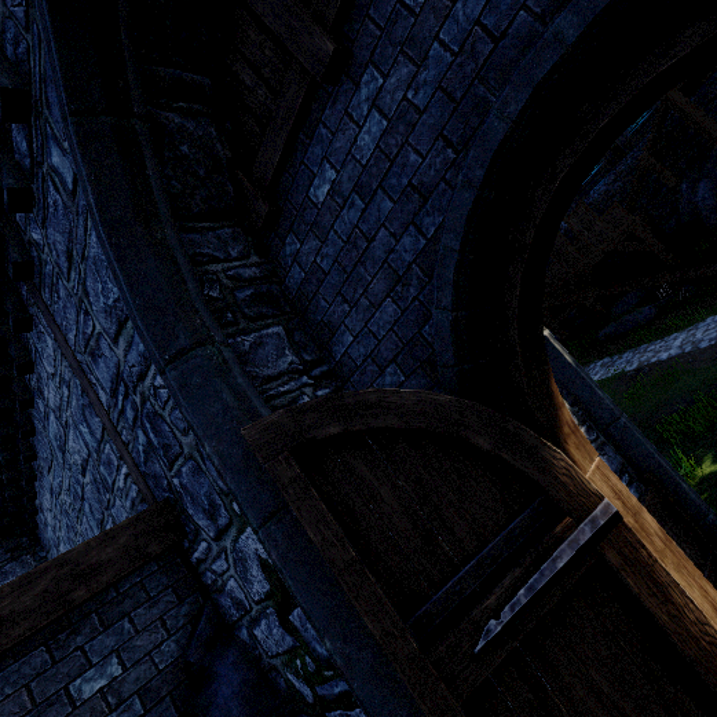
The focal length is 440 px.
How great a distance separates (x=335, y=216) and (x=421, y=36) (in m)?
1.24

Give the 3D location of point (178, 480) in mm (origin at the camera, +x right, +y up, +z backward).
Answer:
(-1594, -1086, -4124)

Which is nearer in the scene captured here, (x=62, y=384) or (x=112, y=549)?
(x=112, y=549)

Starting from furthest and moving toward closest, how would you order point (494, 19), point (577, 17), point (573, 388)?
point (573, 388) → point (494, 19) → point (577, 17)

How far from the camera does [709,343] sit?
441 inches

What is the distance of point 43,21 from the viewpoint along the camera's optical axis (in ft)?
8.83

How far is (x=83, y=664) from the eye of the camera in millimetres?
3902

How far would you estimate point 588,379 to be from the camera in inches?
206

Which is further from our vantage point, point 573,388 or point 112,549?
point 573,388

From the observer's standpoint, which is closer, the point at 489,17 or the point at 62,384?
the point at 489,17

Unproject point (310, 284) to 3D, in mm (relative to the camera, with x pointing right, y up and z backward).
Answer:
(-379, 611, -3596)

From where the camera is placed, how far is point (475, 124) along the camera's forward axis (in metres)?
2.29

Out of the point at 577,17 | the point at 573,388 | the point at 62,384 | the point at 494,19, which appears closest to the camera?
the point at 577,17

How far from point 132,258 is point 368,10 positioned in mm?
2126

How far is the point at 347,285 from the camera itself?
3.31 metres

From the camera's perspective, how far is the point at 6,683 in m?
3.66

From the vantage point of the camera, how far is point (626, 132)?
806 inches

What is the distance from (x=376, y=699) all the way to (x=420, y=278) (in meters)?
2.39

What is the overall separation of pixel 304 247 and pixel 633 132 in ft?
78.6

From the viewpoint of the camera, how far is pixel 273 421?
7.66 ft

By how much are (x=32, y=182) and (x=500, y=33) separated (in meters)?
4.52

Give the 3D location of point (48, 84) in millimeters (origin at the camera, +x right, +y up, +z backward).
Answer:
(-2381, 2128, -3503)

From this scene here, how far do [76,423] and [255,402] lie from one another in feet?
13.6
